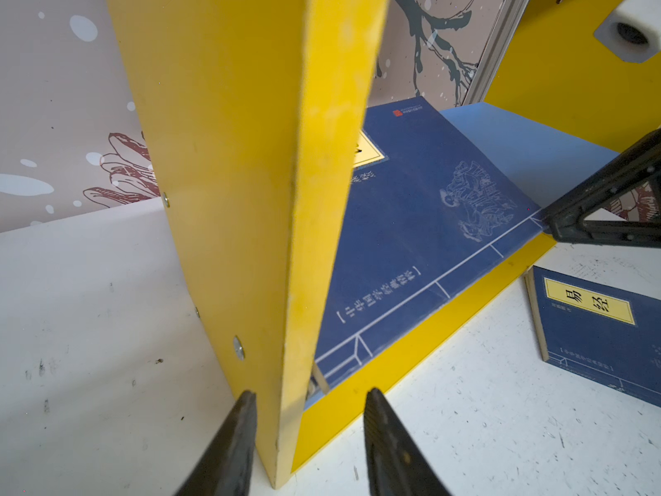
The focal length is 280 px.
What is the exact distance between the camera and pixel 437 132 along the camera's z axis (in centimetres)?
21.7

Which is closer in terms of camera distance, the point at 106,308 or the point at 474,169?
the point at 474,169

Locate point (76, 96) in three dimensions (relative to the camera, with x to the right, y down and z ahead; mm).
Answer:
(-310, -172, 313)

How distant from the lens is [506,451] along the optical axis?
0.253m

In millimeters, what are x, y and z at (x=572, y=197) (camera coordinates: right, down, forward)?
(143, -28, 178)

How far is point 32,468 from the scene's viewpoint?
0.615 ft

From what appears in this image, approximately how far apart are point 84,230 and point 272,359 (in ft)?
1.330

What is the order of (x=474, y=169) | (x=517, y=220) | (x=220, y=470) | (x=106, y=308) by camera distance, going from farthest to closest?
(x=106, y=308) > (x=474, y=169) > (x=517, y=220) > (x=220, y=470)

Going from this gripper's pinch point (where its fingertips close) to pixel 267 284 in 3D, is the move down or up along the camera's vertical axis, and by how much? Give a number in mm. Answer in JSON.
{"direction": "up", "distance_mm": 40}

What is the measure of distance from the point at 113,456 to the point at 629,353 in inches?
20.01

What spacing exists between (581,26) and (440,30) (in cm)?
29.1

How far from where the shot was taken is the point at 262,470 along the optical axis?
212 millimetres

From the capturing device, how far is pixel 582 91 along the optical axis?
15.25 inches

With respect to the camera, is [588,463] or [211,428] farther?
[588,463]

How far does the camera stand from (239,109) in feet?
0.176

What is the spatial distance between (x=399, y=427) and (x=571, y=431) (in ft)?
0.986

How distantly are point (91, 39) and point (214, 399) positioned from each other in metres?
0.393

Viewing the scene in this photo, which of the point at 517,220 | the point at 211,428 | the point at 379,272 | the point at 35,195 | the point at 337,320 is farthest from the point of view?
the point at 35,195

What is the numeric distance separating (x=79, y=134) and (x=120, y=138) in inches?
1.70

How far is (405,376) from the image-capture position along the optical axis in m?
0.282

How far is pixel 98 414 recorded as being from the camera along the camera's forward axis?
0.707 ft

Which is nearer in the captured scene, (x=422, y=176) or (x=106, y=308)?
(x=422, y=176)

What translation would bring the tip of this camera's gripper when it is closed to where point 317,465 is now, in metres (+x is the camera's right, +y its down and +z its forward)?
(-0.003, 0.109, 0.126)

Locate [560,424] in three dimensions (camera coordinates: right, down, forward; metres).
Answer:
(0.209, 0.151, 0.276)

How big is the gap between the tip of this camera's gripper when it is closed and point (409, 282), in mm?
65

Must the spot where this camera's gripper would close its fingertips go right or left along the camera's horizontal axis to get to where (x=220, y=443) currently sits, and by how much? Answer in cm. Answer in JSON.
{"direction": "left", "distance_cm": 2.0}

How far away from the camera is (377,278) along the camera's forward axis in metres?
0.125
